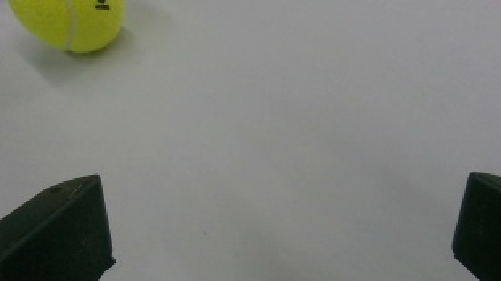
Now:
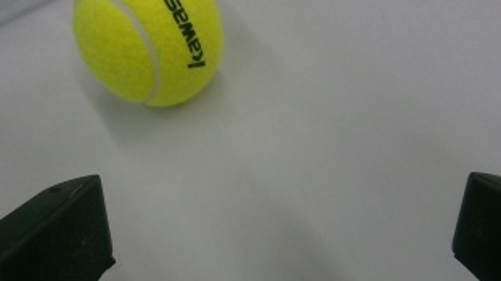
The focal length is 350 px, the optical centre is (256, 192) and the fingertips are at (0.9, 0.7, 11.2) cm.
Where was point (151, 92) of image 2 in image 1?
[70, 32]
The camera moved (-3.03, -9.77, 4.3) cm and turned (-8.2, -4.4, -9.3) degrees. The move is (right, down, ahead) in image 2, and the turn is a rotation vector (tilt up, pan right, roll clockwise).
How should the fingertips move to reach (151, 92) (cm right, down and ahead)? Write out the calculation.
Match in image 1: (70, 32)
Lens distortion: small
Without the rotation = (70, 32) rotated by (8.2, 4.4, 9.3) degrees = (122, -54)
Disparity in y = -54 - 92 = -146 px
Pixels from centre = -54 - 192 = -246 px
Depth = (focal length * move down - pixels from centre * move ahead) / disparity = (350 * (-9.77) - (-246) * 4.3) / (-146) = (-3419.5 - (-1057.8)) / (-146) = -2361.7 / (-146) = 16.2 cm
Right of the camera = (x - centre x) * depth / focal length = (151 - 256) * 16.2 / 350 = -4.9 cm
Down from the camera = (y - centre y) * depth / focal length = (92 - 192) * 16.2 / 350 = -4.6 cm
From the fingertips = (right, down, depth) - fingertips = (-4.9, -4.6, 16.2) - (0.9, 0.7, 11.2) = (-5.8, -5.3, 5.0) cm
Would the fingertips close on that exact spot? no
